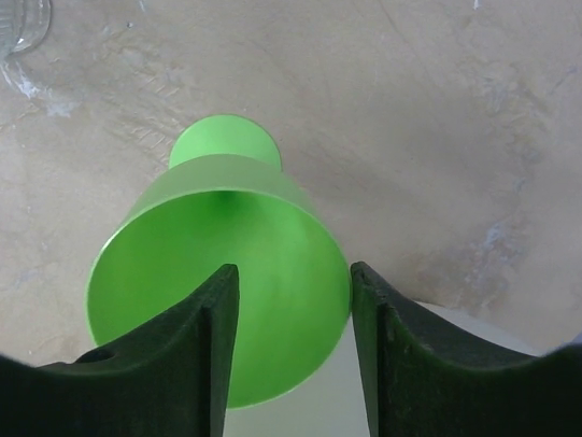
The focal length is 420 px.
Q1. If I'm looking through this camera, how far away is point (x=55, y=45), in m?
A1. 0.244

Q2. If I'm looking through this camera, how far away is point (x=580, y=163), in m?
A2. 0.323

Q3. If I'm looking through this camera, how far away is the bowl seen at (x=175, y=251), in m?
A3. 0.196

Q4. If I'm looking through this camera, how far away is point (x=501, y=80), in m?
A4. 0.289

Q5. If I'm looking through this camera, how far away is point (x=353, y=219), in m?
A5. 0.313

